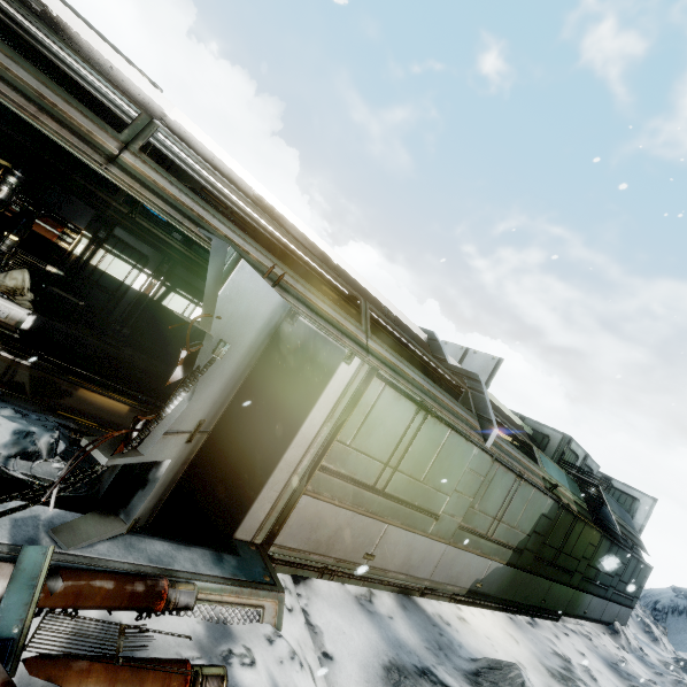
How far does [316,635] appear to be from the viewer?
4.36 meters

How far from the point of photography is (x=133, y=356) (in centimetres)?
952

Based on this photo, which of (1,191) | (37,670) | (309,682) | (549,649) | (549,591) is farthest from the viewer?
(549,591)

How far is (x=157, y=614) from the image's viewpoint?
3229mm

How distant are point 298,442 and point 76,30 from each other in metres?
6.24

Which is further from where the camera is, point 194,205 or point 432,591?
point 432,591

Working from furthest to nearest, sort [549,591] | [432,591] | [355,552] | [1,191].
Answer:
1. [549,591]
2. [1,191]
3. [432,591]
4. [355,552]

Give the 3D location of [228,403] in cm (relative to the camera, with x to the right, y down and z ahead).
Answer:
(-124, 64, 397)

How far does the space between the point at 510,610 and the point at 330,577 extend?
20.2 ft

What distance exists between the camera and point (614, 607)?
44.0ft

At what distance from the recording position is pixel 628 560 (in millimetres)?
13040

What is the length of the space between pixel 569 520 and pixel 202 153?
1151 centimetres

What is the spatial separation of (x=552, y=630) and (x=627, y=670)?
2822 mm

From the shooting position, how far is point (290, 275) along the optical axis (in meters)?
4.61

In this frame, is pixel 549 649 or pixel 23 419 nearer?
pixel 23 419

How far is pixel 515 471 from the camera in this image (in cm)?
744

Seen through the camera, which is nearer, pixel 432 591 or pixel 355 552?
pixel 355 552

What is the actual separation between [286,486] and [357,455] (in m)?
1.02

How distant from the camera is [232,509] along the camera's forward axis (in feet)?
14.5

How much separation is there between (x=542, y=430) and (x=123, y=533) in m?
13.8

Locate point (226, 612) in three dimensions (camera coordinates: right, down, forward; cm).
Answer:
(-113, 261, 364)

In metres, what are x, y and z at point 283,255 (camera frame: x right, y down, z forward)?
(-1.48, -2.17, 8.98)

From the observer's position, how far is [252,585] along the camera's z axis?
3.94 metres
